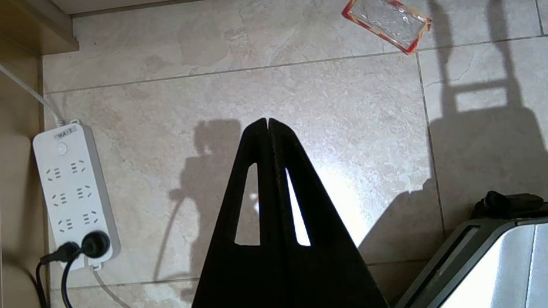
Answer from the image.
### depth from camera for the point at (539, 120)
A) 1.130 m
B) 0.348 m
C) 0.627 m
C)

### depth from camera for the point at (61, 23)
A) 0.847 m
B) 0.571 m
B)

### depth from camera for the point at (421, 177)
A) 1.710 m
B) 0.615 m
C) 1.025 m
B)

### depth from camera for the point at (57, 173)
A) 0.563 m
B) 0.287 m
A)

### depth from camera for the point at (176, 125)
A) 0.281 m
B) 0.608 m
B)

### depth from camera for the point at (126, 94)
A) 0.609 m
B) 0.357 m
A)

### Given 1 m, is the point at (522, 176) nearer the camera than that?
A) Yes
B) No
A)

